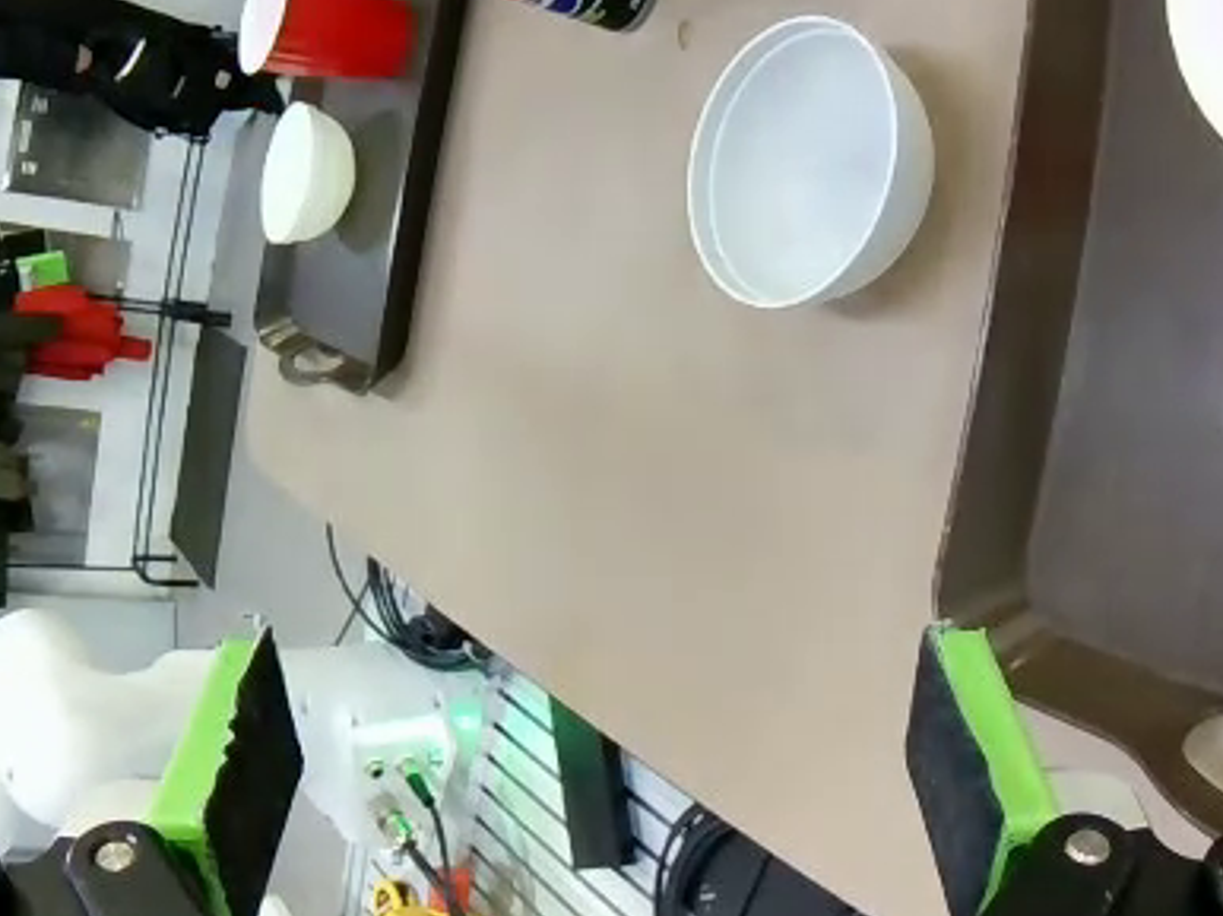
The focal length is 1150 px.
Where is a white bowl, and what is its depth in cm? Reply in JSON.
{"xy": [812, 153], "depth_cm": 46.9}
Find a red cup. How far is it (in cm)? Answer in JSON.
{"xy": [312, 20], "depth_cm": 76.0}
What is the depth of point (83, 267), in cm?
346.5
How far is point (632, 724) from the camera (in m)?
0.539
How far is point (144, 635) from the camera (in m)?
3.673
